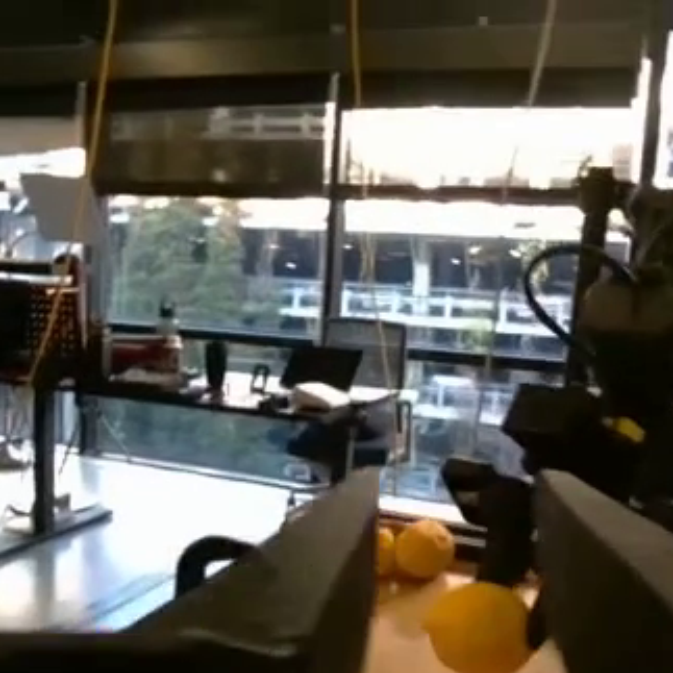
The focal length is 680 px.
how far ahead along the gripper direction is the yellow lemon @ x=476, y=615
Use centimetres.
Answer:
~20 centimetres
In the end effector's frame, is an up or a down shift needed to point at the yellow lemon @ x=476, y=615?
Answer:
down
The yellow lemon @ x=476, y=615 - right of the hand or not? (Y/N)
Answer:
Y
